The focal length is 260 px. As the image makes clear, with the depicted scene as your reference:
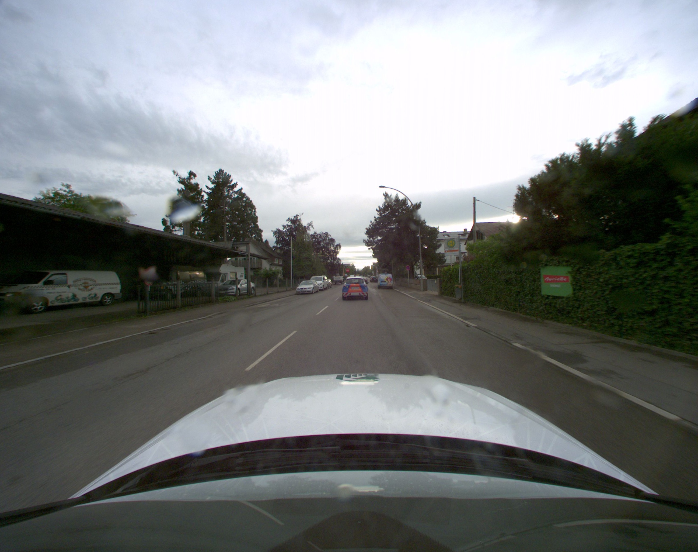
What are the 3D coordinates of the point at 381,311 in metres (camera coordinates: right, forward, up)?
(1.19, 11.33, -1.58)

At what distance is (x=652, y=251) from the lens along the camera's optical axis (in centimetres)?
478

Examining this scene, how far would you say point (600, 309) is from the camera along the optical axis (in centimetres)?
590

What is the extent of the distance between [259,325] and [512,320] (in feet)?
26.4

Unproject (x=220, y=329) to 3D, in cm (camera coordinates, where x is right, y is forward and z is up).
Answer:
(-432, 850, -176)

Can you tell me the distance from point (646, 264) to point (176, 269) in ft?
75.4

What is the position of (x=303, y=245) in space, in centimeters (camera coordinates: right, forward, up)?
(-836, 4308, 468)

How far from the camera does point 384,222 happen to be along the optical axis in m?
34.5

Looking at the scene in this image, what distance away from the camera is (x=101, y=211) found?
38.3 metres

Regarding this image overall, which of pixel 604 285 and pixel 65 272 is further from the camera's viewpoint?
pixel 65 272

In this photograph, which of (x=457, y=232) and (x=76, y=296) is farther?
(x=457, y=232)

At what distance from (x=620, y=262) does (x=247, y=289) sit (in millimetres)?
21602

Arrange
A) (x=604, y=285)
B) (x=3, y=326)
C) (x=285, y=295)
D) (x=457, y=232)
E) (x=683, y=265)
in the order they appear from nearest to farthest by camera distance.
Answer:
1. (x=683, y=265)
2. (x=604, y=285)
3. (x=3, y=326)
4. (x=285, y=295)
5. (x=457, y=232)

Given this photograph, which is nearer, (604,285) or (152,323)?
(604,285)

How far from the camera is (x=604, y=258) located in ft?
18.8

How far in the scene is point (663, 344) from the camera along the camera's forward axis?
4.64 m

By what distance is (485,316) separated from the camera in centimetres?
915

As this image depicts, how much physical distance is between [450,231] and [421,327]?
218ft

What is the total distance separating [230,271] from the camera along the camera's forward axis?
2516cm

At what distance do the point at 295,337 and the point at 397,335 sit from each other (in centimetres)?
262

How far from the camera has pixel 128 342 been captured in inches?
290

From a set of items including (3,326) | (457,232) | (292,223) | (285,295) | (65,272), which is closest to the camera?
(3,326)

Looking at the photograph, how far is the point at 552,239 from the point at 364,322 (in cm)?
612
